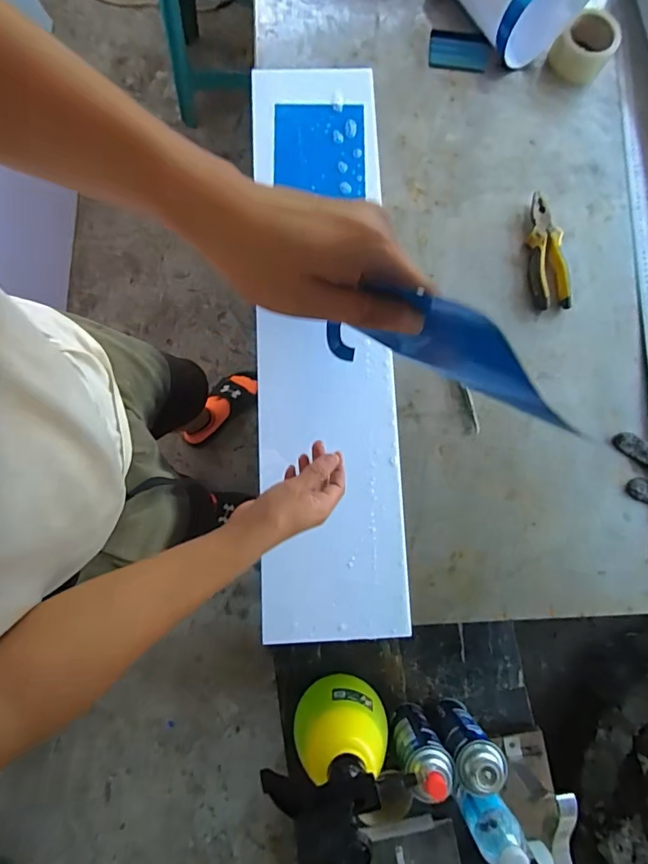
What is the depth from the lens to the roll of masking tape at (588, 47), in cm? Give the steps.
Edges: (610, 14), (560, 79)
Real size across the line of sight ≈ 13.6 cm
Apparent size = sqrt((610 - 560)^2 + (79 - 14)^2) = 82 px
Focal length ≈ 490 px
Distance from the camera = focal length * real size / apparent size = 490 * 13.6 / 82 = 81.3 cm
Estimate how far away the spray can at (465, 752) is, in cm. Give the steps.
Edges: (452, 698), (490, 794)
Real size across the line of sight ≈ 15.2 cm
Apparent size = sqrt((490 - 452)^2 + (794 - 698)^2) = 103 px
Distance from the camera = focal length * real size / apparent size = 490 * 15.2 / 103 = 72.3 cm
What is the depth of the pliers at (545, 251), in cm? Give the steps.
Edges: (534, 192), (549, 308)
Real size across the line of sight ≈ 18.4 cm
Apparent size = sqrt((549 - 534)^2 + (308 - 192)^2) = 117 px
Distance from the camera = focal length * real size / apparent size = 490 * 18.4 / 117 = 77.1 cm
